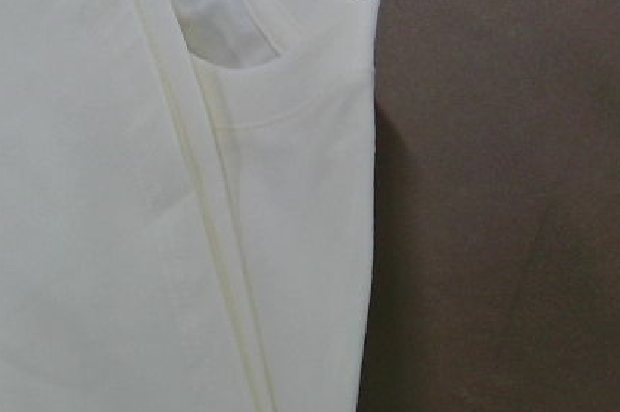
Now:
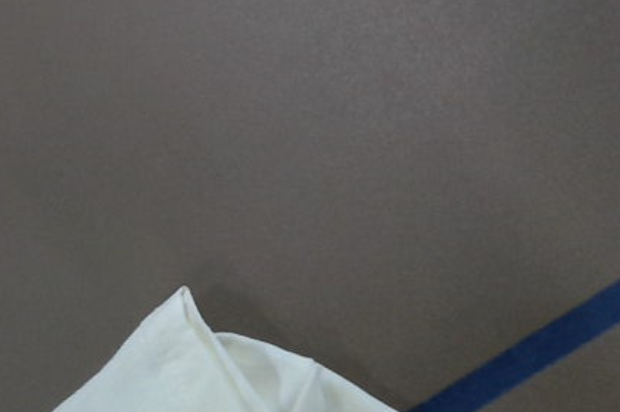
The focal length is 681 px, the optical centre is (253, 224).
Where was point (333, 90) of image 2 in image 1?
out of view
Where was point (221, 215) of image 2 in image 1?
out of view
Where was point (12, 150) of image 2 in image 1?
out of view
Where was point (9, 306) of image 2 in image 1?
out of view
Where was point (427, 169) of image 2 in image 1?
out of view
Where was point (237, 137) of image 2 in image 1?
out of view
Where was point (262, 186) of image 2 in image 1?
out of view
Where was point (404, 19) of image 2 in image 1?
out of view
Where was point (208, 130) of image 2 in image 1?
out of view
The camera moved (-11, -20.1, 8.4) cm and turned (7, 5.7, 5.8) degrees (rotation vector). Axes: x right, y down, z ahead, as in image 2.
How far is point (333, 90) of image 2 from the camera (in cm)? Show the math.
Same point in image 1: out of view, so can't triangulate
Depth by eye ≈ 23.1 cm
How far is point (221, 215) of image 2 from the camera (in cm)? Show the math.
Same point in image 1: out of view, so can't triangulate
Depth by eye ≈ 23.3 cm
